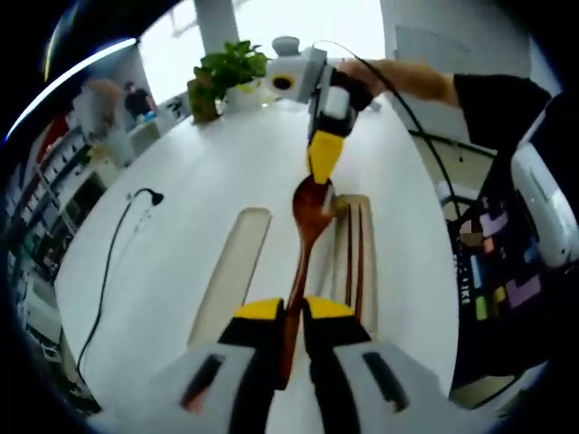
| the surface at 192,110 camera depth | 76.5 cm. |
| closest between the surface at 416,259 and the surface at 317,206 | The surface at 317,206. |
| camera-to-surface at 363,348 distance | 5.4 cm. |
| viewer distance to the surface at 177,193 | 38.7 cm. |
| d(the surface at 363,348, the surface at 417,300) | 17.5 cm. |
